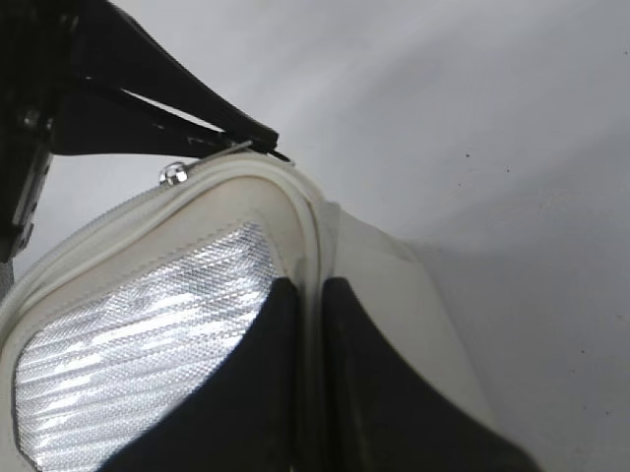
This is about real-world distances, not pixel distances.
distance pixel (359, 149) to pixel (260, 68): 8.8 centimeters
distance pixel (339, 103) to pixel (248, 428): 21.5 centimeters
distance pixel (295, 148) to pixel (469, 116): 9.3 centimeters
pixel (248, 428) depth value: 6.3 centimeters
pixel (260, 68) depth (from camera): 28.8 centimeters
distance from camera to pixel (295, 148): 26.6 centimeters
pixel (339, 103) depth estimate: 25.8 centimeters
